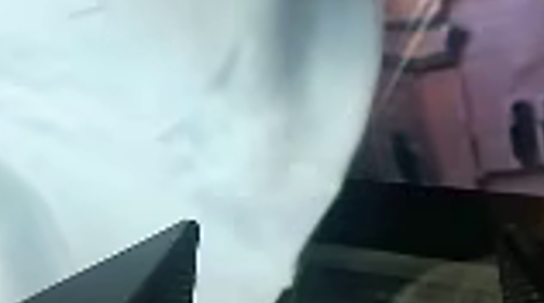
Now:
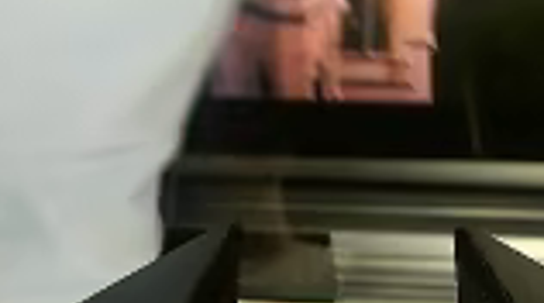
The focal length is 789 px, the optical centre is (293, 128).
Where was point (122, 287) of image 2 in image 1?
on the gripper
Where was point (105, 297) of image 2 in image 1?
on the gripper
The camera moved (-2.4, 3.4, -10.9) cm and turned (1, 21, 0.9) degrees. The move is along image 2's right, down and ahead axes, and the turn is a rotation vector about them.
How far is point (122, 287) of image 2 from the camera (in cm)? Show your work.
Same point in image 1: it moves with the camera, so can't triangulate
Depth by eye ≈ 12.5 cm
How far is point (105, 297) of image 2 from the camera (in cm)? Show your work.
Same point in image 1: it moves with the camera, so can't triangulate
Depth by eye ≈ 12.0 cm
